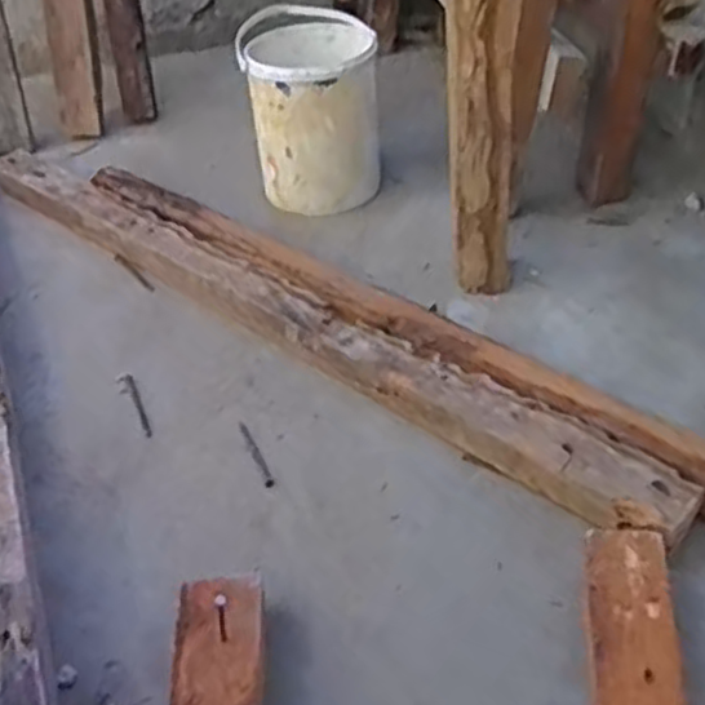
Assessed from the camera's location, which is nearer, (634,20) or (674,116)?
(634,20)

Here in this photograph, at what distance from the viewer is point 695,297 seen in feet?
3.33

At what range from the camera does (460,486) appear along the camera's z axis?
2.622ft

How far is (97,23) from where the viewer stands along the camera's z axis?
144.0 centimetres

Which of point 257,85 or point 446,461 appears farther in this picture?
point 257,85

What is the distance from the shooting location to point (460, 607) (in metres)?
0.69

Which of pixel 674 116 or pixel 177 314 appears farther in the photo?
pixel 674 116

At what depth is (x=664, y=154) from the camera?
1271mm

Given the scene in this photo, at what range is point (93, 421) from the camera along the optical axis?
91.5 centimetres

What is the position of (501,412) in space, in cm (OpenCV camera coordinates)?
(13.7, 5.5, 80.1)

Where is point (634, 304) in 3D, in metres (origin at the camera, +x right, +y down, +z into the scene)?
(0.327, -0.056, 1.016)

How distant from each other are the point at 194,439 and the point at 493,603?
352 millimetres

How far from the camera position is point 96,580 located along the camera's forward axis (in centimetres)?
75.3

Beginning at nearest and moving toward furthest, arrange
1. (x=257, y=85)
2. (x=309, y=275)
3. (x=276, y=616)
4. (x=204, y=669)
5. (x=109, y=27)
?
(x=204, y=669) < (x=276, y=616) < (x=309, y=275) < (x=257, y=85) < (x=109, y=27)

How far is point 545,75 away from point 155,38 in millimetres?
965

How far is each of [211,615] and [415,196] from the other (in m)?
0.73

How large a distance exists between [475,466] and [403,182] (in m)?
0.57

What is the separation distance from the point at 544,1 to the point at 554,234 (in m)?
0.28

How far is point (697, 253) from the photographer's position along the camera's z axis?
109.1 centimetres

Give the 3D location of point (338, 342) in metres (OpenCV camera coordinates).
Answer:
(-0.014, -0.010, 0.907)

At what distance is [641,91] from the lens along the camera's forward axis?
1.11 m

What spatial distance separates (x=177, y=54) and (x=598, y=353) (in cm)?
117.4

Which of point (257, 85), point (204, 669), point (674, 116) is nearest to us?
point (204, 669)
